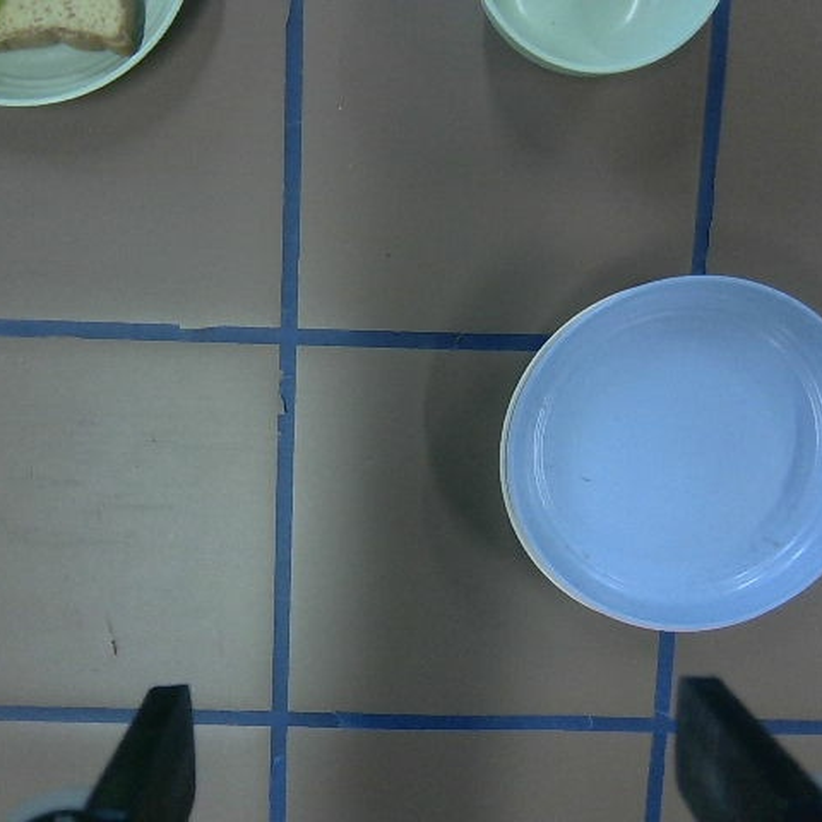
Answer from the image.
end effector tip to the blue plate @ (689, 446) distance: 37.0 cm.
